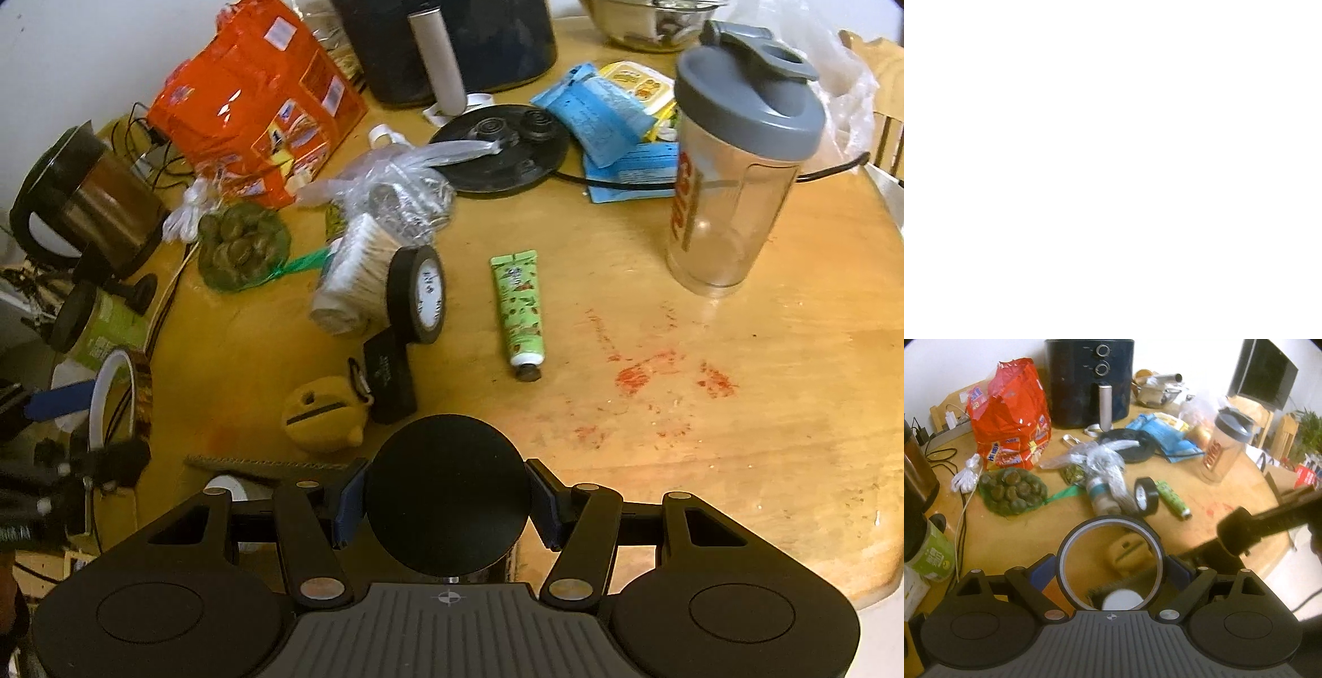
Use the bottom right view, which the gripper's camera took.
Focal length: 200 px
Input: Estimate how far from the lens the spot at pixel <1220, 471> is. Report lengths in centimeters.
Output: Roughly 40.2 centimeters.
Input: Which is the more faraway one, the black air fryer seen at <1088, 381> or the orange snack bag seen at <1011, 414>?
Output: Looks like the black air fryer.
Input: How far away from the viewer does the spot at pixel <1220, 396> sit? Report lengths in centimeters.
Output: That's 50.8 centimeters.
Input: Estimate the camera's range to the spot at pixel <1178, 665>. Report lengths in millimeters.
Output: Approximately 37 millimeters.
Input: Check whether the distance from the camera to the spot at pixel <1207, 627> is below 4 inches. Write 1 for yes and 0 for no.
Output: 1
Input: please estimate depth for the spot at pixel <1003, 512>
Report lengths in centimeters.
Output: It's 33.4 centimeters away.
